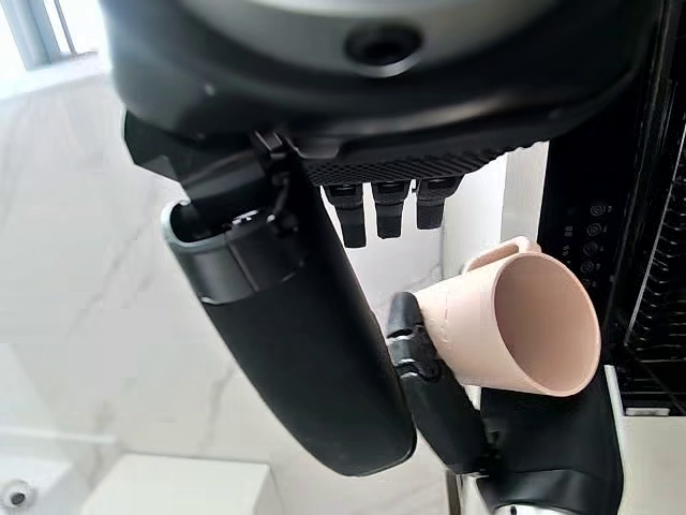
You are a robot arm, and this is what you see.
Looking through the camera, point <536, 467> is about seven inches away.
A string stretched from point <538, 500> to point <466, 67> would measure nine inches.
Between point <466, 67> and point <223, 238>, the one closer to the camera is point <466, 67>.
